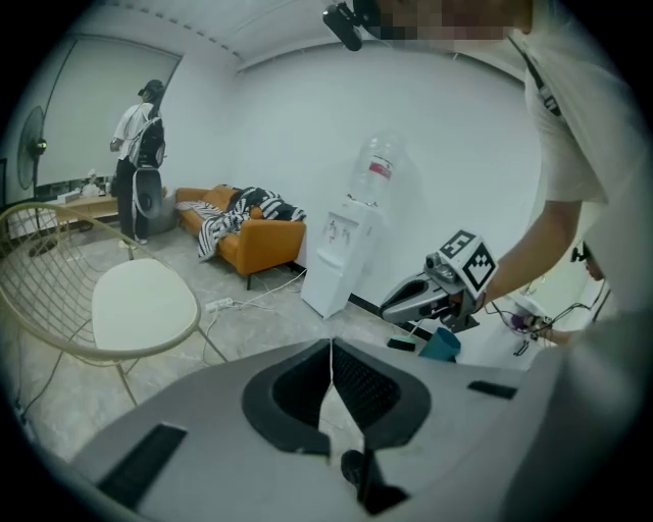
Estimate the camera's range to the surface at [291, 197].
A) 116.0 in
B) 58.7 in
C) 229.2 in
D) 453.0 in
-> B
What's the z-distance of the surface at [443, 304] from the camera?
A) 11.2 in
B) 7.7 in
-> B
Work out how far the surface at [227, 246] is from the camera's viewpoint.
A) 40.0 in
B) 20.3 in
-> A
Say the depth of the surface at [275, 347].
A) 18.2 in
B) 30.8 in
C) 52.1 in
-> B
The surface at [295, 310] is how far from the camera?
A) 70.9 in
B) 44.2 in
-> B
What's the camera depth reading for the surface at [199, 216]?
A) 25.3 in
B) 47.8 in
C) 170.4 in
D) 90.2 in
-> B
